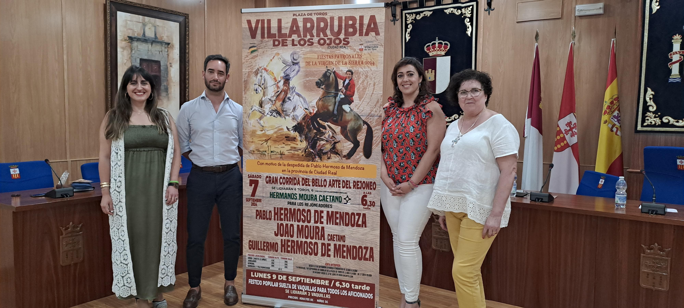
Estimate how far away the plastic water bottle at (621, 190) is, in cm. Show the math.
Edge pixels: (621, 176), (620, 207)
Real size across the line of sight ≈ 19.6 cm
Size in the image = sqrt((621 - 620)^2 + (207 - 176)^2) = 31 px
Focal length ≈ 420 px
Depth = focal length * real size / size in the image = 420 * 19.6 / 31 = 265.5 cm
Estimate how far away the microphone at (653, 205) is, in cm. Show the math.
Edge pixels: (645, 171), (643, 212)
Real size across the line of sight ≈ 23.7 cm
Size in the image = sqrt((645 - 643)^2 + (212 - 171)^2) = 41 px
Depth = focal length * real size / size in the image = 420 * 23.7 / 41 = 242.8 cm
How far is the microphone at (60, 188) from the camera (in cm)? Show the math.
Edge pixels: (46, 158), (47, 196)
Real size across the line of sight ≈ 24.3 cm
Size in the image = sqrt((47 - 46)^2 + (196 - 158)^2) = 38 px
Depth = focal length * real size / size in the image = 420 * 24.3 / 38 = 268.6 cm
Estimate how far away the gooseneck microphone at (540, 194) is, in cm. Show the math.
Edge pixels: (550, 163), (551, 201)
Real size across the line of sight ≈ 25.0 cm
Size in the image = sqrt((551 - 550)^2 + (201 - 163)^2) = 38 px
Depth = focal length * real size / size in the image = 420 * 25.0 / 38 = 276.3 cm
